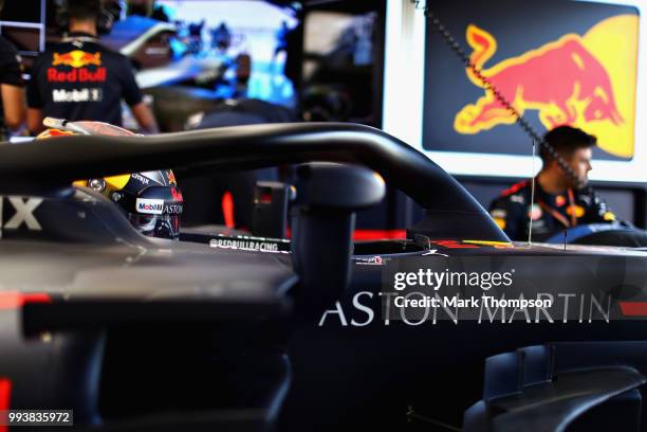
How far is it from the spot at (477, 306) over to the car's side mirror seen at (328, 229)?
0.42 m
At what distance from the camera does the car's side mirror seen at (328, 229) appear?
1.74 m
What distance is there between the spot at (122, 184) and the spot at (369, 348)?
0.76 m
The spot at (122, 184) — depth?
2.32 m
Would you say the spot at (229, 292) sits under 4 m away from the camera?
Yes
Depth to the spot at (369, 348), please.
1.95 m
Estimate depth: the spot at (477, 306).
1.98 m
